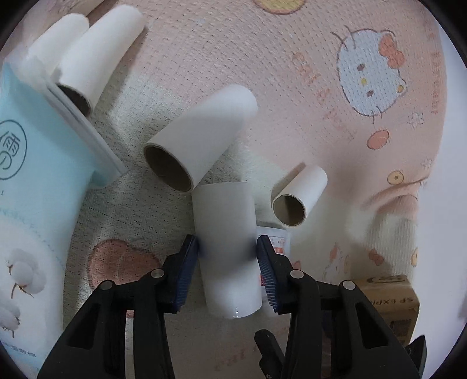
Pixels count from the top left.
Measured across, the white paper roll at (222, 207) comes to 1.4 in.
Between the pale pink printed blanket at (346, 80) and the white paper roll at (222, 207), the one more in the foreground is the white paper roll.
